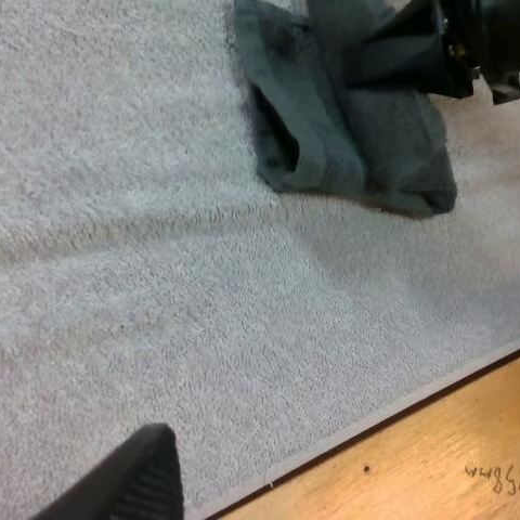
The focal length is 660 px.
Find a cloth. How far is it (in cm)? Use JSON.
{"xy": [371, 146], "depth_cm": 40.2}
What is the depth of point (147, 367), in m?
0.314
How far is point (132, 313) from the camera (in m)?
0.316
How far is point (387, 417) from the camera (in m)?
0.391
